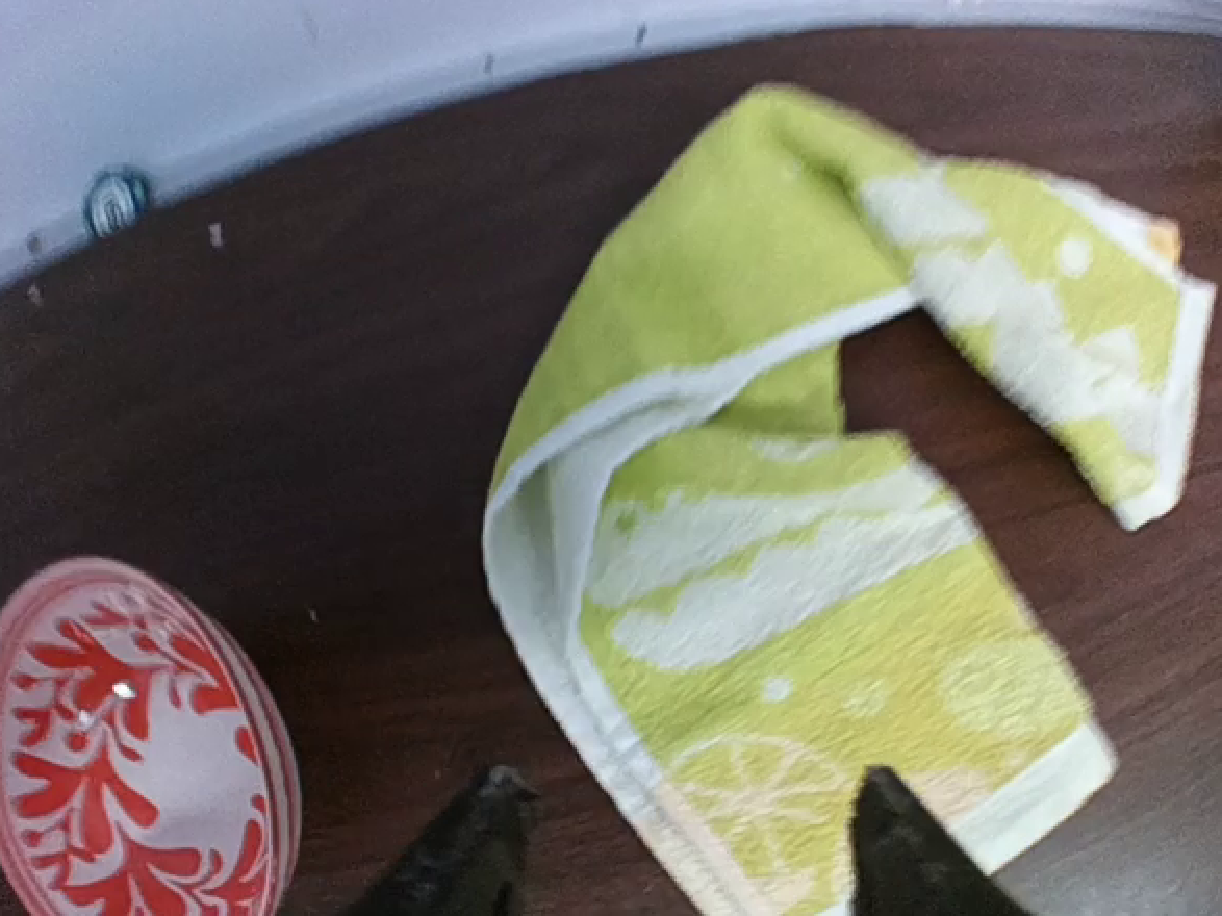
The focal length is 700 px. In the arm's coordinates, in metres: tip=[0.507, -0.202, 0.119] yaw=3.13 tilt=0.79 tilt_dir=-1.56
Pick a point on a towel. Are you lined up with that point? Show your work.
Towel: pixel (754, 608)
Spot straight below the gripper: (690, 758)
Gap right in the picture ≈ 0.018 m
Gap up in the picture ≈ 0.041 m
Picture right, in the arm's axes = (cos(yaw), sin(yaw)) = (cos(3.13), sin(3.13)) = (-1.000, 0.012)
Picture up, in the arm's axes = (-sin(yaw), cos(yaw)) = (-0.012, -1.000)
Move = gap right × picture right + gap up × picture up = 0.018 × (-1.000, 0.012) + 0.041 × (-0.012, -1.000) = (-0.018, -0.041) m
Goal = tip + move = (0.507, -0.202) + (-0.018, -0.041) = (0.489, -0.243) m
Length of the move = √((-0.018)² + (-0.041)²) = 0.045 m
Lined up (within 0.02 m)? 0.045 ≥ 0.02, so no
